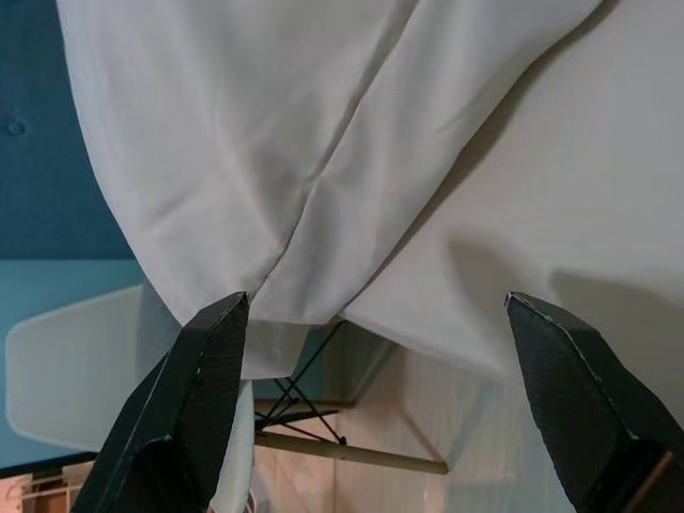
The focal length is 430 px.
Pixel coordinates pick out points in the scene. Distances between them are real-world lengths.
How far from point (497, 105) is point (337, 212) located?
0.070 meters

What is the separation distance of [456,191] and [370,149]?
0.040 m

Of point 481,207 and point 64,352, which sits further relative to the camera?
point 64,352

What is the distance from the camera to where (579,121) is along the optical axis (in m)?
0.131

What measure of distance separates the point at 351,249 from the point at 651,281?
0.359 feet

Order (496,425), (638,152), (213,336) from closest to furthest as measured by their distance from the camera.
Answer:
(213,336)
(638,152)
(496,425)

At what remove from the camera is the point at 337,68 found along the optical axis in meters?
0.135

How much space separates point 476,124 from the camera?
0.146 m

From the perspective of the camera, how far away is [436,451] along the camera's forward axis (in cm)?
82.6

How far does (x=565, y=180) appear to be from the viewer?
0.441 feet

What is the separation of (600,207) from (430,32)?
0.072 metres

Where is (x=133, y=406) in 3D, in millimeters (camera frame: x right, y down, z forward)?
(-36, 26, 73)

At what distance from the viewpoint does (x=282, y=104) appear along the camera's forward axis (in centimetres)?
14.3

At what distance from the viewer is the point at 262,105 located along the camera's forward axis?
5.65 inches

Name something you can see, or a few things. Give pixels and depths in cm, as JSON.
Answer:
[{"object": "chair", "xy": [76, 369], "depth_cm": 85.2}, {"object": "white pillow", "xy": [267, 128], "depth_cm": 14.7}]

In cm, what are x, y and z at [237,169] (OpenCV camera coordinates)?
(-3.8, -3.0, 15.5)

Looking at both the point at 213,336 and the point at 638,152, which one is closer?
the point at 213,336

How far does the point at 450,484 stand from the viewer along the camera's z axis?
2.619ft
